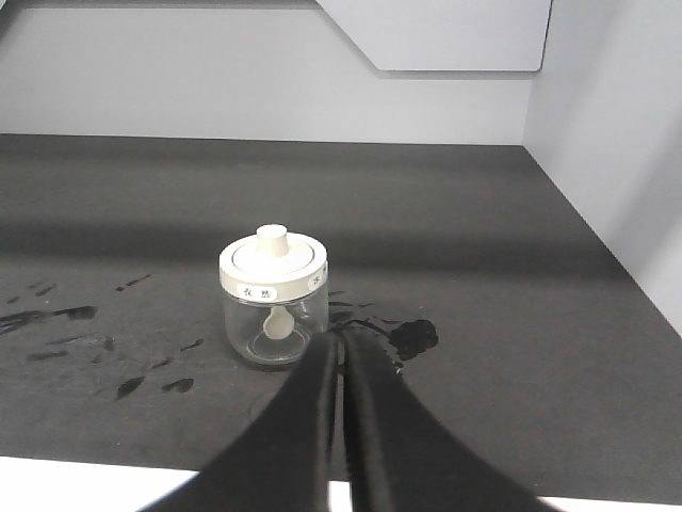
Question: What's the additional depth of the white wall located at (x=618, y=160) compared with the jar located at (x=274, y=297), in centimetres? No need to be exact. Digits only.
Answer: 20

Question: Does the point at (x=563, y=66) or the dark blot located at (x=411, y=336) sit farther from the camera?
Answer: point at (x=563, y=66)

Question: Could you estimate how far the point at (x=233, y=101) is from the camera, in centimetres? No need to be exact. Digits only.
Answer: 94

Question: If you measured from the camera, would the point at (x=583, y=371) or the point at (x=421, y=152) be closer?
Answer: point at (x=583, y=371)

Question: The point at (x=184, y=26) and the point at (x=35, y=326): which is further from the camera?
Answer: point at (x=184, y=26)

Question: How far off is the point at (x=465, y=212) from whoever took this picture, in centimetres? No need to be exact. Digits only.
Answer: 67

Question: What distance is there between the point at (x=35, y=326) and the white wall located at (x=618, y=160), in centimetres? No need to be exact. Digits only.
Answer: 58

Question: Tell me the distance between the point at (x=465, y=212) and the point at (x=233, y=101). [centimetres] No need to be exact. Digits only.
Answer: 49

